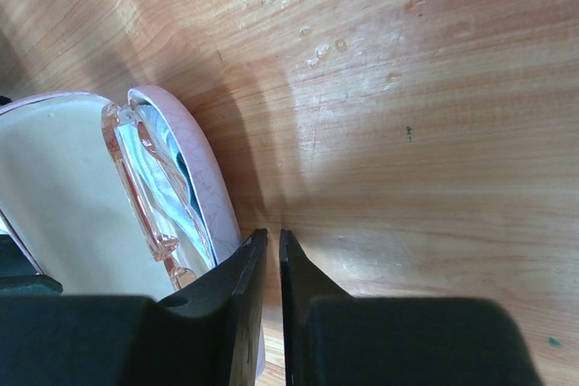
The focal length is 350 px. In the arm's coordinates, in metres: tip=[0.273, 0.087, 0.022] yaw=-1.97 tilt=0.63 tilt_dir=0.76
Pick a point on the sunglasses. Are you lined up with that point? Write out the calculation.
Sunglasses: at (149, 193)
Where the gripper would land if it went straight down: (281, 228)
Gap right in the picture ~ -0.051 m
Gap up in the picture ~ 0.013 m
Picture right, in the arm's axes = (cos(yaw), sin(yaw)) = (cos(-1.97), sin(-1.97)) = (-0.389, -0.921)
Picture up, in the arm's axes = (-sin(yaw), cos(yaw)) = (0.921, -0.389)
Move = gap right * picture right + gap up * picture up = -0.051 * (-0.389, -0.921) + 0.013 * (0.921, -0.389) = (0.032, 0.042) m
New position = tip + move = (0.273, 0.087) + (0.032, 0.042) = (0.305, 0.129) m
Length of the move = sqrt(0.032**2 + 0.042**2) = 0.053 m
Lined up (within 0.02 m)? 0.053 >= 0.02, so no
